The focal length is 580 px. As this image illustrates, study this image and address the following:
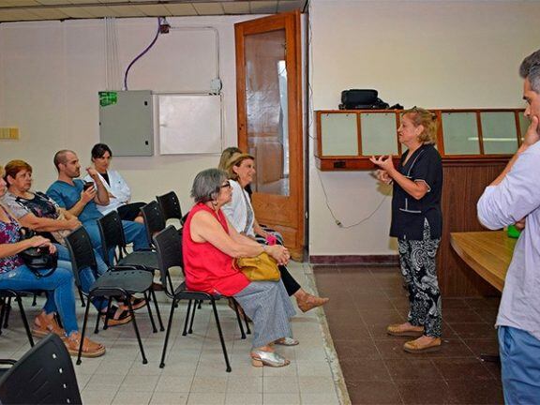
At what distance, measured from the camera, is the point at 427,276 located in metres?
3.63

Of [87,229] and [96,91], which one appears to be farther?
[96,91]

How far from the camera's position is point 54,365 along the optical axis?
171 centimetres

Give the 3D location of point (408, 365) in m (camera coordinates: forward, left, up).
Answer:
(3.48, -0.81, -0.96)

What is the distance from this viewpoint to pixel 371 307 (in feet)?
15.0

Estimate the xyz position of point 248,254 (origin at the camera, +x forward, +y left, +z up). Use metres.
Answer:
(3.39, 0.12, -0.30)

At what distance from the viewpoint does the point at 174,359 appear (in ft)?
11.6

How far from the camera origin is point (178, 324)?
4147 millimetres

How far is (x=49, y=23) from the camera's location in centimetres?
666

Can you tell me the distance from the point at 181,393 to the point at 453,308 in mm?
2353

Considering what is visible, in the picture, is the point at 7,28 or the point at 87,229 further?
the point at 7,28

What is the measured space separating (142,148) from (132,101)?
1.81 feet

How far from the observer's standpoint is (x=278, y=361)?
342cm

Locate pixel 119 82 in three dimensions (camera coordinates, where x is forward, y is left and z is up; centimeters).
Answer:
(673, 176, 141)

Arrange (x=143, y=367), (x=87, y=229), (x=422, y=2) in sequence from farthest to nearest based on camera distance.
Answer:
(x=422, y=2) > (x=87, y=229) > (x=143, y=367)

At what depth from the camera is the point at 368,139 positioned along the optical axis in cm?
557

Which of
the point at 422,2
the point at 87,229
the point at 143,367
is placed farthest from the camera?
the point at 422,2

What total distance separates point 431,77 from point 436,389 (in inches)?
139

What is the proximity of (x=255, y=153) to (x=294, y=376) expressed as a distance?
3.60 m

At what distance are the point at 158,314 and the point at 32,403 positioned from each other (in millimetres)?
2454

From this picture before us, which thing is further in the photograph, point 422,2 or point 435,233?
point 422,2

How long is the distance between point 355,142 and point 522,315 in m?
4.04

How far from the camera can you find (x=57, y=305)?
3.54 meters
